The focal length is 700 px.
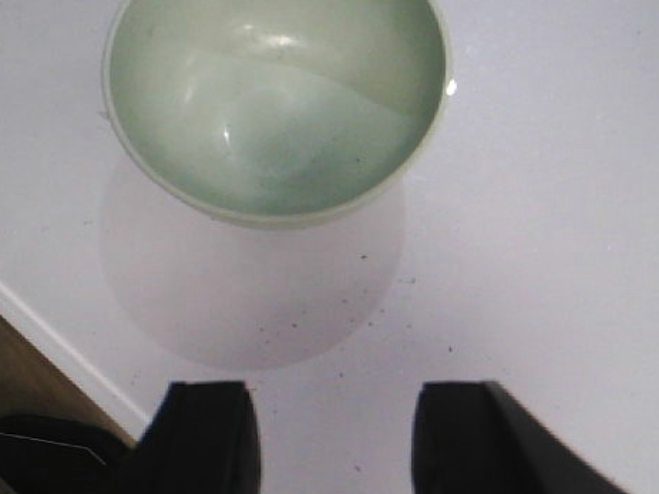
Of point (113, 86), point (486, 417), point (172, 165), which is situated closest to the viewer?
point (486, 417)

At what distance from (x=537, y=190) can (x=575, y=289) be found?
0.159 ft

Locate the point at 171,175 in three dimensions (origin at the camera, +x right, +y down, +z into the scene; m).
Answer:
(-0.062, -0.028, 0.272)

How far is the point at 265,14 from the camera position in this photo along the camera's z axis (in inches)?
12.37

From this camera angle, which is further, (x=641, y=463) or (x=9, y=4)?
(x=9, y=4)

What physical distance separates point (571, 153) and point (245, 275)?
16.1 cm

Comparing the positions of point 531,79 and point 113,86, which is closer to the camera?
point 113,86

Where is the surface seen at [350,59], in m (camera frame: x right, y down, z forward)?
(0.010, -0.084, 0.314)

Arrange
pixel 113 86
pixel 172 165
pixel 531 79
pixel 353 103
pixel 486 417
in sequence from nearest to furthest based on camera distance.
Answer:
pixel 486 417
pixel 113 86
pixel 172 165
pixel 353 103
pixel 531 79

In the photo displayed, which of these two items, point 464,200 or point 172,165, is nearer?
point 172,165

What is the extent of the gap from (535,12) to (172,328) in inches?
9.23

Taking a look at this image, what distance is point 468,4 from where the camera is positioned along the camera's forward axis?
354mm

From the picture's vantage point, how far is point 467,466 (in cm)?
9.3

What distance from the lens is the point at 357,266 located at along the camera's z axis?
0.307 metres

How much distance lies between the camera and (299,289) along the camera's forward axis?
0.303 m

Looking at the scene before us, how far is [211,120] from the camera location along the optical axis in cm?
31.4

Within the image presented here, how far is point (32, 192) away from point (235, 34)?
11.6cm

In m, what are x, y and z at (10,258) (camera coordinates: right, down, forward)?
(-0.139, 0.005, 0.305)

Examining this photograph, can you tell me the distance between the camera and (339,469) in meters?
0.280

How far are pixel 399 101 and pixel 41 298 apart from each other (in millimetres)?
174

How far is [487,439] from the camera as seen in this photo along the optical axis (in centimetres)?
9.7

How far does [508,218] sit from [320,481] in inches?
5.53

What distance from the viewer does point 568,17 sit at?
35.3 centimetres
